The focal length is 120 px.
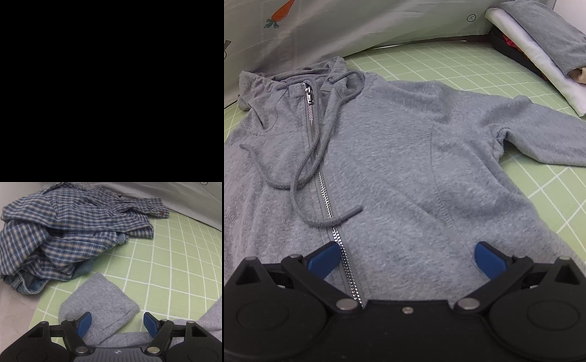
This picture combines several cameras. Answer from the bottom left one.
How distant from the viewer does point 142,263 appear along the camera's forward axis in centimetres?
22.0

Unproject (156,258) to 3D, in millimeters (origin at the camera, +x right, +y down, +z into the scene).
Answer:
(88, -27, 225)

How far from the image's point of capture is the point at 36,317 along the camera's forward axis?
0.561 ft

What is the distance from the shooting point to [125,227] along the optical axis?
24.6 cm

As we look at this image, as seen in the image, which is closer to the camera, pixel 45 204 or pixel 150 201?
pixel 45 204

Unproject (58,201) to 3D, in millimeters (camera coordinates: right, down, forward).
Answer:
(-102, -137, 190)

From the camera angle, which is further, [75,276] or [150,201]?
[150,201]

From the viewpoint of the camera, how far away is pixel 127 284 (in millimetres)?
197

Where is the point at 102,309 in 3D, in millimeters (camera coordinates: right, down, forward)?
(-12, 53, 166)

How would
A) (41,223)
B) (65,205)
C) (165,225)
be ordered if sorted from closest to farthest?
1. (41,223)
2. (65,205)
3. (165,225)

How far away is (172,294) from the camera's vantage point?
0.181 meters

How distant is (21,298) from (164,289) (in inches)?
10.73

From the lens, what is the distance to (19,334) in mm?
153

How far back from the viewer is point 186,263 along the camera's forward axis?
21.6 centimetres

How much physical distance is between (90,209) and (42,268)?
0.482 ft

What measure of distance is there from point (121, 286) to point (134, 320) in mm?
60

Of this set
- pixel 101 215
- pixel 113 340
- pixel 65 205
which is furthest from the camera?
pixel 101 215

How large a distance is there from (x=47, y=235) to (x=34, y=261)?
0.171ft

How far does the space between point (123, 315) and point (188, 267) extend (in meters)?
0.167

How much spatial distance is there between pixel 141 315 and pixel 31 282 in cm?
20.1

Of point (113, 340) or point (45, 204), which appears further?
point (45, 204)

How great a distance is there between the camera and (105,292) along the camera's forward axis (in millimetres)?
184

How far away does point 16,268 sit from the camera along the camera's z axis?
0.152 meters
